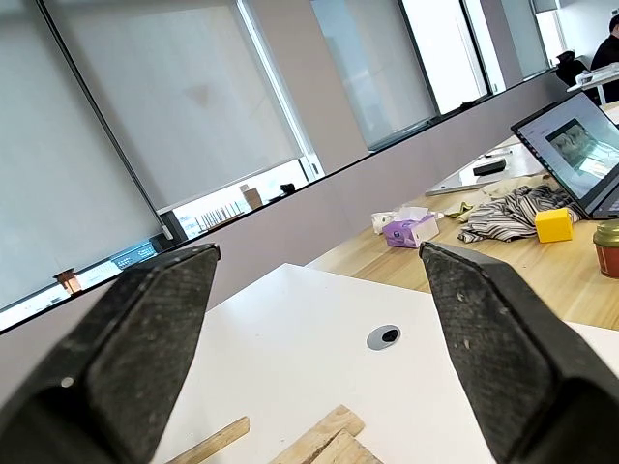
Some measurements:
Where along the depth axis is the spot at column 511, row 249, counting from the camera?
Answer:
roughly 562 millimeters
Given the spot at column 397, row 337 and the spot at column 470, row 257, return the one farther from the camera.
Answer:
the spot at column 397, row 337
Quick check: how far is the spot at column 532, row 142 from the spot at column 470, row 257?
Answer:
roughly 715 millimeters
Please estimate how far the spot at column 397, row 337 lies from the spot at column 381, row 351.
Answer:
roughly 35 millimeters
What distance is the spot at column 381, row 351 from the camera at?
Answer:
roughly 458 millimeters
Checking: how far is the spot at column 532, row 142 from my camera right now?
Answer:
roughly 615 millimeters
Which sits further from the lens, the spot at column 603, row 276 or the spot at column 501, row 312?
Answer:
the spot at column 603, row 276
